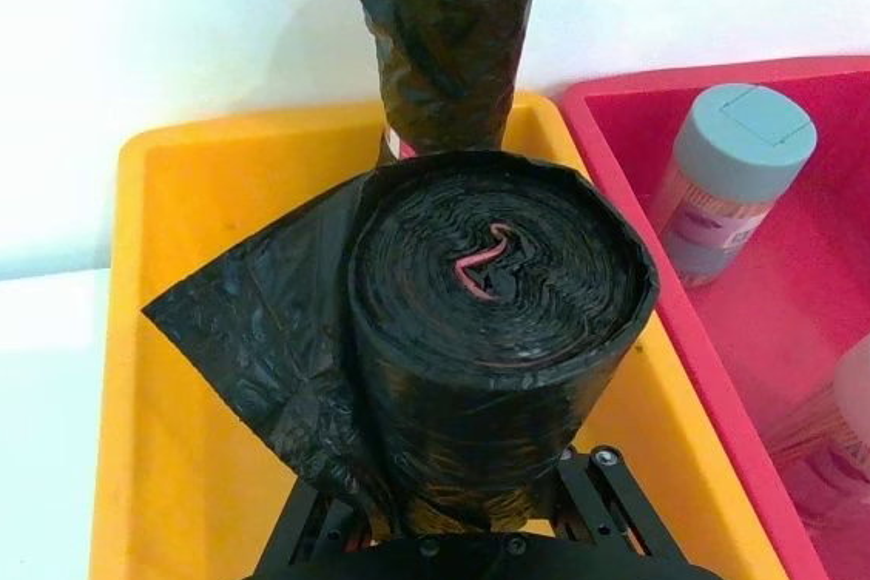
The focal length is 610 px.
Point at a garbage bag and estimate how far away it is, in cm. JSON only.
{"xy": [417, 335], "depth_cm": 9.9}
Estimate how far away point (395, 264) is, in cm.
10.8
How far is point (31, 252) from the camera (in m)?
0.301
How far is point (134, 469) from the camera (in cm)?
17.4
